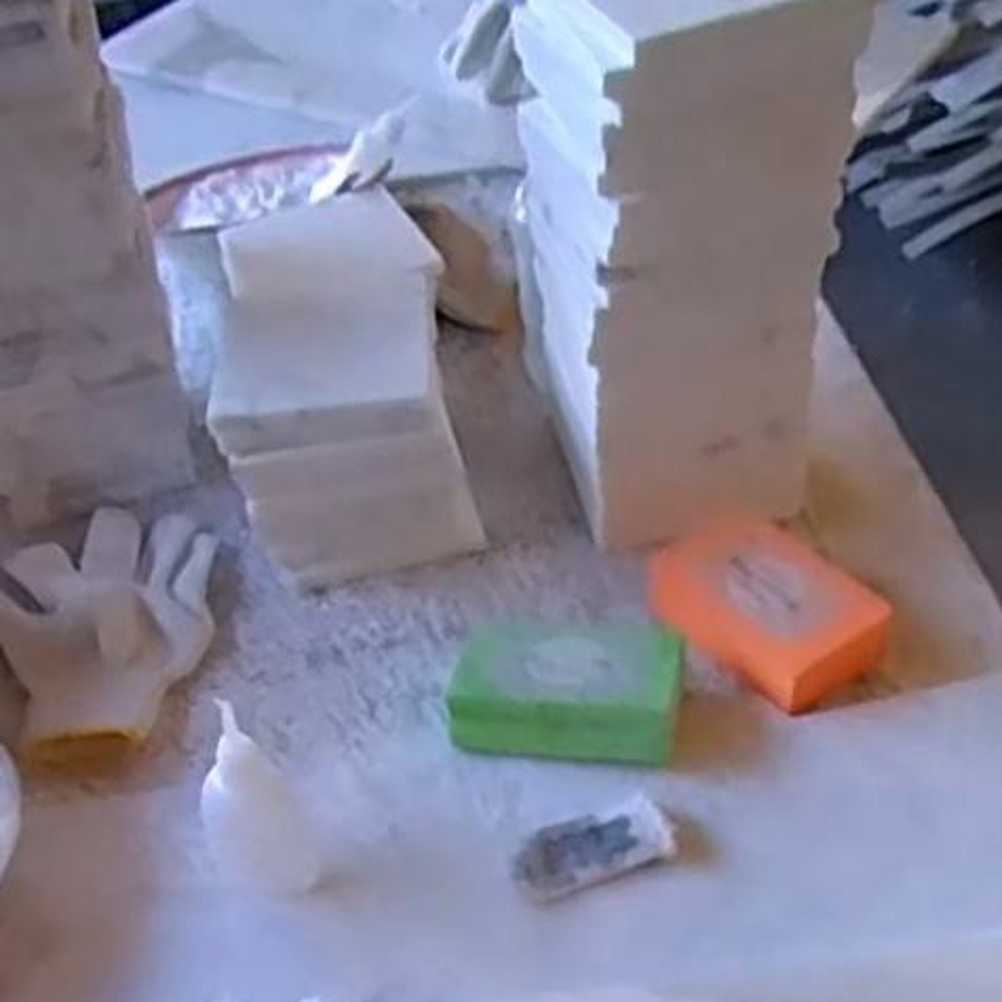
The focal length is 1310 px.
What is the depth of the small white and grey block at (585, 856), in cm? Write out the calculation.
Edges: (513, 877), (672, 822)
True size ~ 6.6 cm
Apparent size = sqrt((672 - 513)**2 + (877 - 822)**2) = 168 px
Distance = focal length * true size / apparent size = 1310 * 6.6 / 168 = 51.5 cm
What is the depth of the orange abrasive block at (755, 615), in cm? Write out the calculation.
Edges: (673, 543), (863, 676)
True size ~ 10.2 cm
Apparent size = sqrt((863 - 673)**2 + (676 - 543)**2) = 232 px
Distance = focal length * true size / apparent size = 1310 * 10.2 / 232 = 57.6 cm
